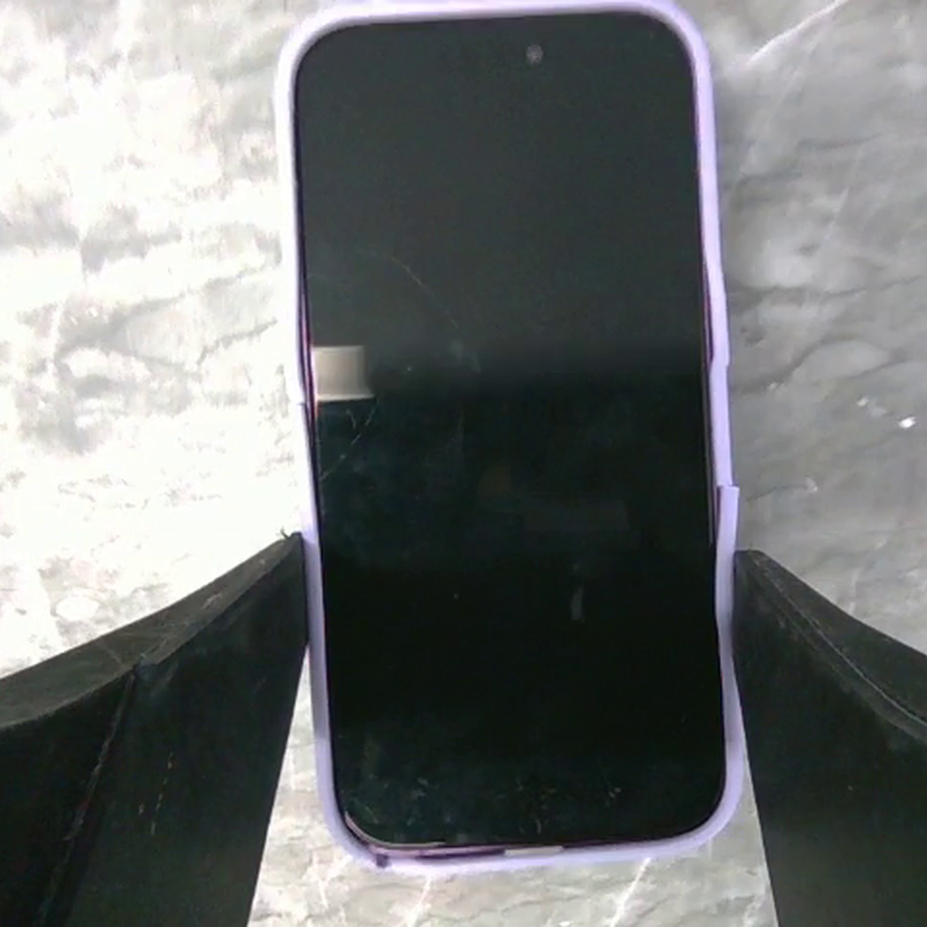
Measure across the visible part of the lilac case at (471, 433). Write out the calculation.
Physical size ~ 7.5 cm
Edge pixels: (297, 444), (729, 417)
Size in pixels = sqrt((729 - 297)**2 + (444 - 417)**2) = 433 px
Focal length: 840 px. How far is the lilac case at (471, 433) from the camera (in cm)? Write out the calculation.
Distance from the camera = focal length * physical size / size in pixels = 840 * 7.5 / 433 = 14.5 cm
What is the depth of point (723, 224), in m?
0.167
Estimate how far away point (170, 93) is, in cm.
15.5
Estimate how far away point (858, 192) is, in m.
0.167
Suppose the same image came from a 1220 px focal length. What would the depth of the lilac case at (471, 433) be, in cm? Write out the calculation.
Distance from the camera = focal length * physical size / size in pixels = 1220 * 7.5 / 433 = 21.1 cm
